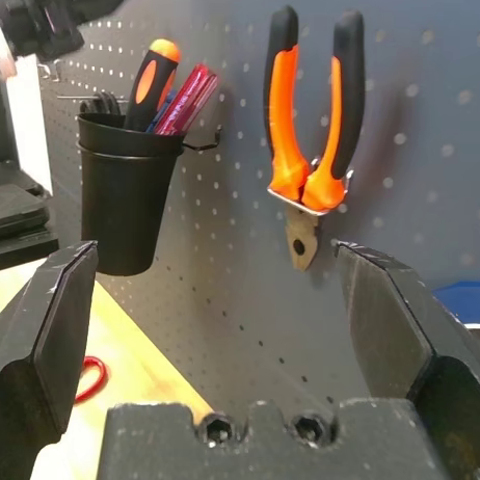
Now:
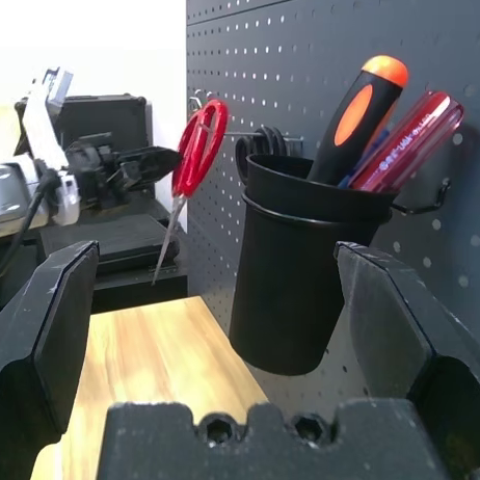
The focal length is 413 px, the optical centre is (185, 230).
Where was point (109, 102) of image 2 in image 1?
out of view
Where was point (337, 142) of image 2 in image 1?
[137, 102]
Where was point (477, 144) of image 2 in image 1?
[231, 100]
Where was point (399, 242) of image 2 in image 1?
[200, 174]
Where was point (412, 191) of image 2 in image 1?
[203, 136]
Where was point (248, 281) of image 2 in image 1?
[90, 209]
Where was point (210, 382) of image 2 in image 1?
hidden
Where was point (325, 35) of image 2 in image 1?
[138, 17]
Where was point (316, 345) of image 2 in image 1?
[144, 250]
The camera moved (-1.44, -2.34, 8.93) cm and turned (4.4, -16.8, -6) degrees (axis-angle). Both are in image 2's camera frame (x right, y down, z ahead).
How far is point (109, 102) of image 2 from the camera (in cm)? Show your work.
In image 1: out of view, so can't triangulate
Estimated depth ≈ 159.0 cm
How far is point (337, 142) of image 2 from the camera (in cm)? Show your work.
In image 1: (137, 102)
Lens distortion: small
Corrected for the turn = (137, 102) rotated by (-4.4, 16.8, 6) degrees = (271, 137)
Parallax in x = 271 - 337 = -66 px
Pixels from centre = 271 - 185 = 86 px
Depth = (focal length · move right - pixels from centre · move ahead) / parallax = (413 · (-1.44) - 86 · 8.93) / (-66) = (-594.72 - 767.98) / (-66) = -1362.7 / (-66) = 20.6 cm
